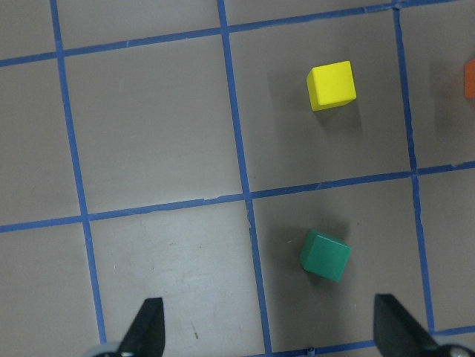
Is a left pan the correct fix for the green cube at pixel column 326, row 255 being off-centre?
No.
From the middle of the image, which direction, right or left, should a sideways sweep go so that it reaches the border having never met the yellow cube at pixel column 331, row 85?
Left.
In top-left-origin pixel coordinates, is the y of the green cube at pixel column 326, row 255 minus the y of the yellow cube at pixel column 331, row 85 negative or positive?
Positive.
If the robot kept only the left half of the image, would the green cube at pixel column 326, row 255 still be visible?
No.
